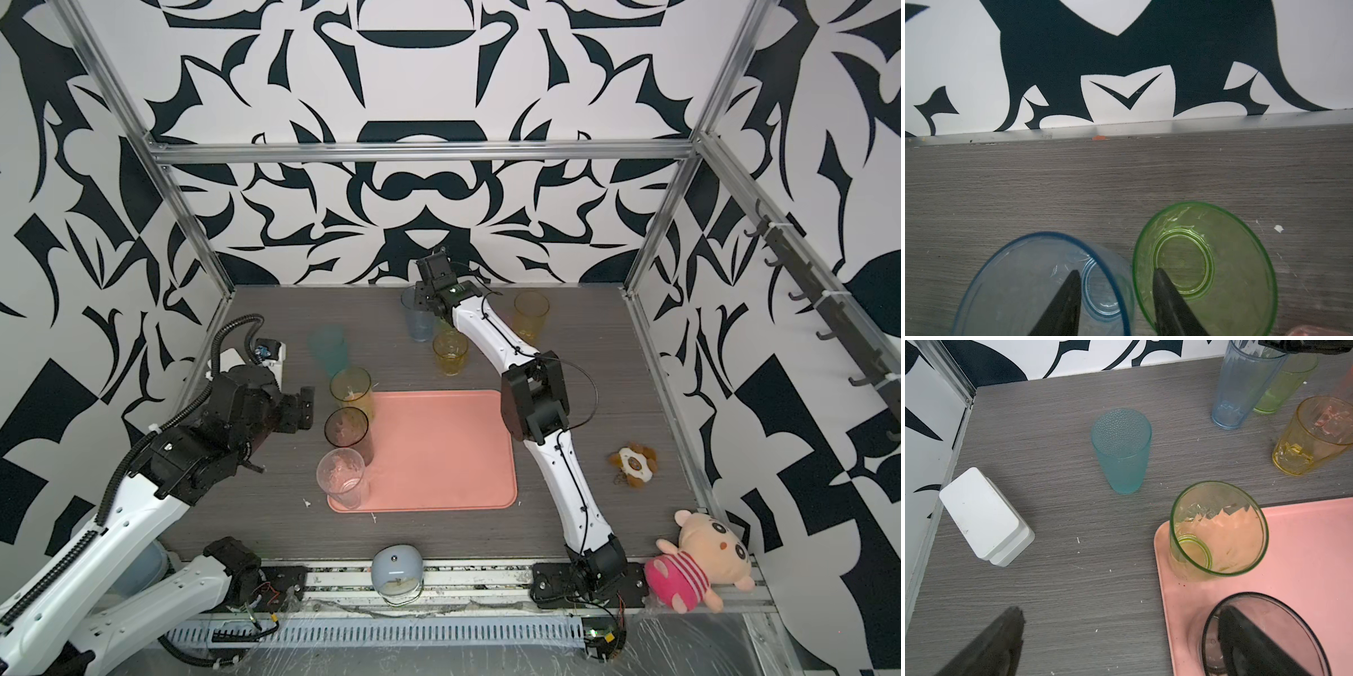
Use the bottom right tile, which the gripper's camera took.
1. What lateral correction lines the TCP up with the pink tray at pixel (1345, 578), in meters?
right by 0.302
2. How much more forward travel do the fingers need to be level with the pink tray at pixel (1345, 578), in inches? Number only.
6.0
